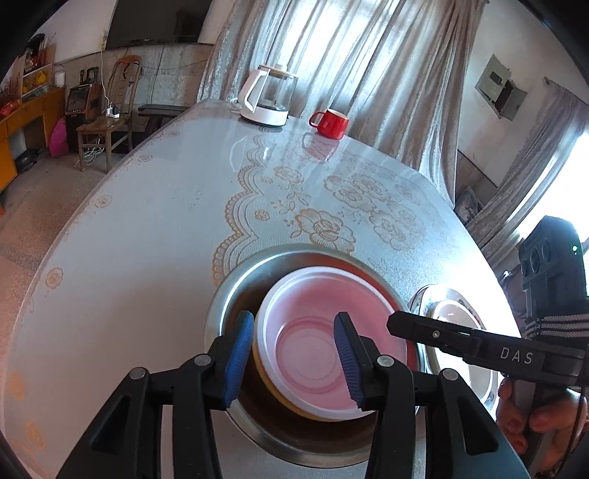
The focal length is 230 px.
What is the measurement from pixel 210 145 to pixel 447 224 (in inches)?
25.78

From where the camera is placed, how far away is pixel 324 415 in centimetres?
10.7

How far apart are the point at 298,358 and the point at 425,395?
13.2 centimetres

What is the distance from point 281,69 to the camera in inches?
16.87

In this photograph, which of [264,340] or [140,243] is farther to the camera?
[140,243]

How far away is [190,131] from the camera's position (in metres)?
0.391

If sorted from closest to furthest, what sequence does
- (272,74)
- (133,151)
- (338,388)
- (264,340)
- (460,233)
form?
1. (264,340)
2. (338,388)
3. (133,151)
4. (272,74)
5. (460,233)

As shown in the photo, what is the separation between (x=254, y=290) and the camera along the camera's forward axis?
16.3 centimetres

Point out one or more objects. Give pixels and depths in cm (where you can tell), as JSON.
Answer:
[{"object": "white-and-glass kettle", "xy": [267, 98]}, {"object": "red mug", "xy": [331, 123], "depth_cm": 60.4}, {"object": "pink bowl", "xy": [324, 343], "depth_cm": 19.7}, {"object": "yellow bowl", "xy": [274, 391], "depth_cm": 11.4}, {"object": "steel basin", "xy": [236, 295], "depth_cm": 14.6}]

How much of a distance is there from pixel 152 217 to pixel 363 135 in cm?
185.0

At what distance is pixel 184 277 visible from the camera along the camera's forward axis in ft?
0.634

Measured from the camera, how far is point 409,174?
74.2 cm

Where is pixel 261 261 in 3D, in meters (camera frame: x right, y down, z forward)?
(-0.023, 0.003, 0.167)

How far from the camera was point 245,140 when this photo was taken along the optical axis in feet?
1.402

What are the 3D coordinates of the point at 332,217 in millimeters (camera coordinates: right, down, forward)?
(62, -61, 340)

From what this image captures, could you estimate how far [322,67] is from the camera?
47.97 inches

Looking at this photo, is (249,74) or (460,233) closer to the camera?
(460,233)

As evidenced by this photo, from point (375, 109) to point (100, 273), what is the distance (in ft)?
6.404
